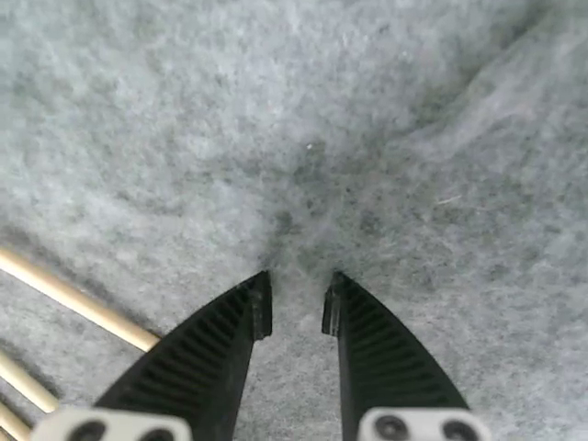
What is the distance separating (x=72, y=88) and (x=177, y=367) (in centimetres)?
6.6

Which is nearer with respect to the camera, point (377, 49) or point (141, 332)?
point (377, 49)

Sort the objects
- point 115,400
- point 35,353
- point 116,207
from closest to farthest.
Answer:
point 115,400, point 116,207, point 35,353

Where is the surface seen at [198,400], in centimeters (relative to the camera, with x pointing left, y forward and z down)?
(2.1, 8.1, 3.5)

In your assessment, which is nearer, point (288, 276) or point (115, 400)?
point (115, 400)

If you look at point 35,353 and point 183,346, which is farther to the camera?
point 35,353

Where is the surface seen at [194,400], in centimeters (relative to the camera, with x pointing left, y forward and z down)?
(2.1, 8.1, 3.5)

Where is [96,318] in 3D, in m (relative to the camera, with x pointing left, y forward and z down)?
(0.062, 0.124, 0.029)

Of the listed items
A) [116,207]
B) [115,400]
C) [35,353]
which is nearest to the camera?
[115,400]

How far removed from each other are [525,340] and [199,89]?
116 millimetres

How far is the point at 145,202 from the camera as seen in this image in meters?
0.108

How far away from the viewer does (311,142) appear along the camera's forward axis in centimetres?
9.8

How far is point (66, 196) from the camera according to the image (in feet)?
0.353

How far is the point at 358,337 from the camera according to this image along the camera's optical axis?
0.319ft

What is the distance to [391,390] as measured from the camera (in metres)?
0.083

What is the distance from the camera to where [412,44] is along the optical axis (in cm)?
8.7

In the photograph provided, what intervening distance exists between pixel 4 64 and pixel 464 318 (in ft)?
0.441

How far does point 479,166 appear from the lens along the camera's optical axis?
3.86 inches

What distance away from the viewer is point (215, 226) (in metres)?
0.110

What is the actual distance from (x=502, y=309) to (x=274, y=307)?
0.066 m

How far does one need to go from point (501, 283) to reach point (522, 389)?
47 millimetres

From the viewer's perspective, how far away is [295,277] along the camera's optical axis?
11.8cm

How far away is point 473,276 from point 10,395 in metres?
0.167
